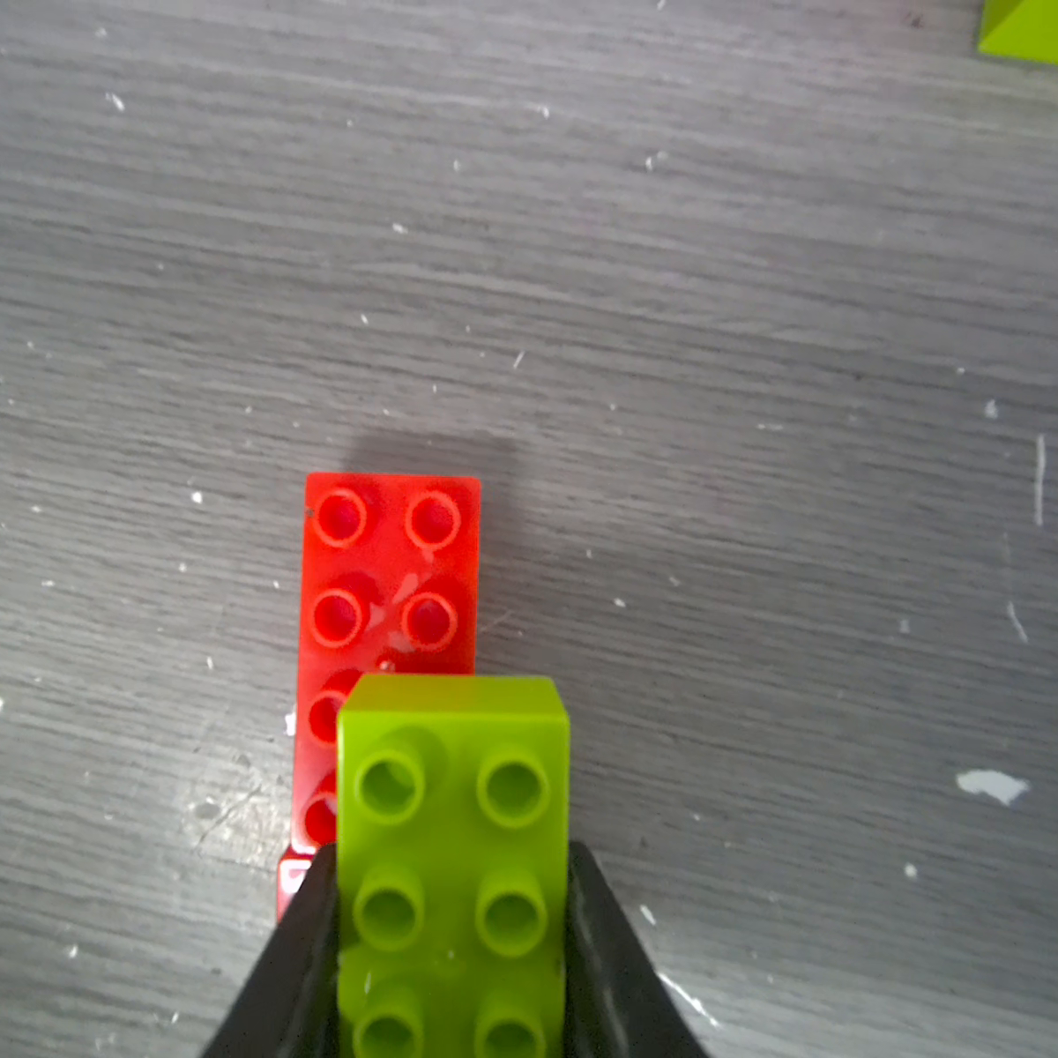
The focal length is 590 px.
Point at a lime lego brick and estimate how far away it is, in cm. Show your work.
Pixel: (455, 747)
Edge pixels: (338, 865), (566, 867)
Size in the image = √((566 − 338)² + (867 − 865)²) = 228 px
Real size ≈ 2.7 cm
Distance from the camera = focal length × real size ÷ size in the image = 590 × 2.7 ÷ 228 = 7.0 cm
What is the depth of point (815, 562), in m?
0.117
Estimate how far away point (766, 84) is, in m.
0.120
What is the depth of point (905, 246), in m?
0.117
